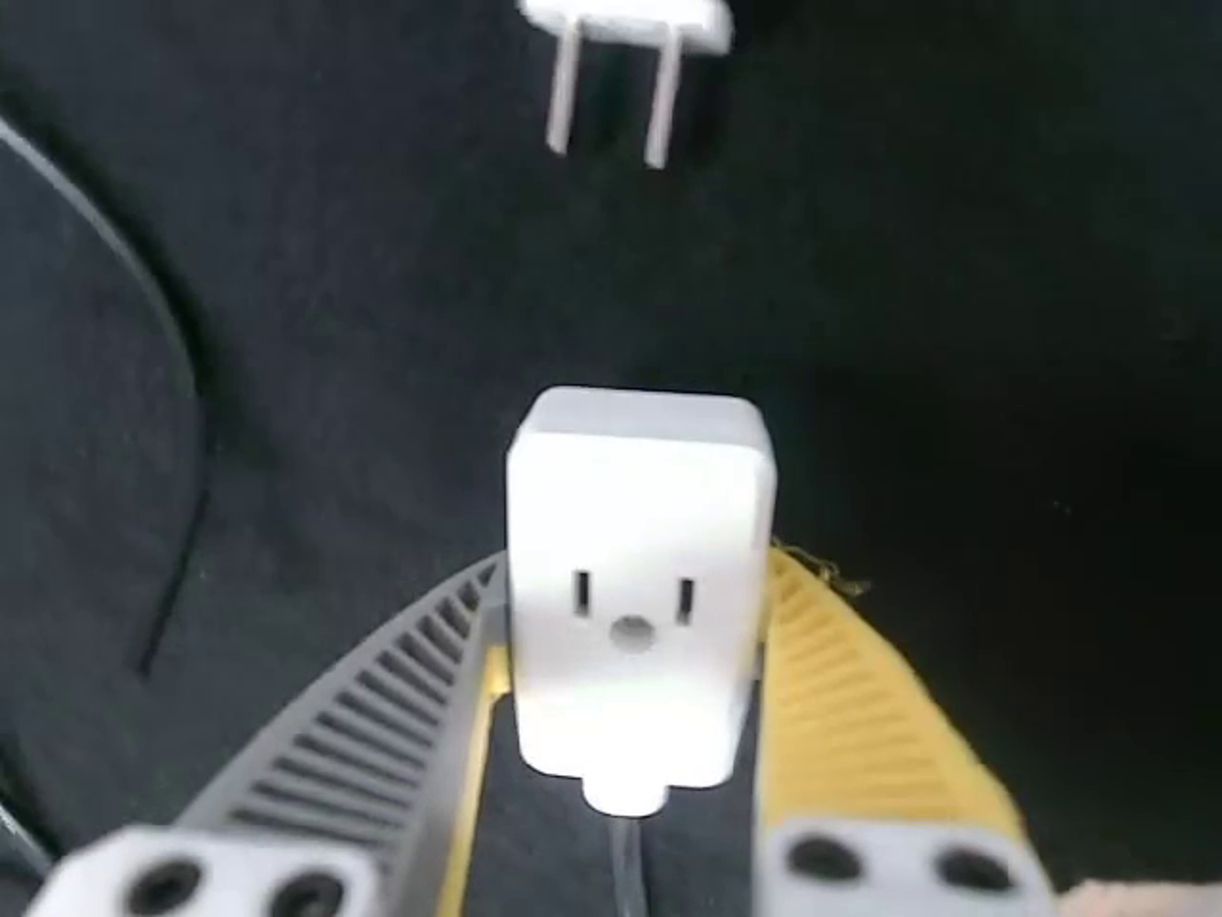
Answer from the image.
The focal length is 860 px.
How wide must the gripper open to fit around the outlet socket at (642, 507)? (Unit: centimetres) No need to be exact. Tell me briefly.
The physical width of the outlet socket at (642, 507) comes out to 3 centimetres.

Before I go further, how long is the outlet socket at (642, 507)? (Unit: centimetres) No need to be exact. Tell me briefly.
Measured end to end, the outlet socket at (642, 507) is approximately 6 centimetres.

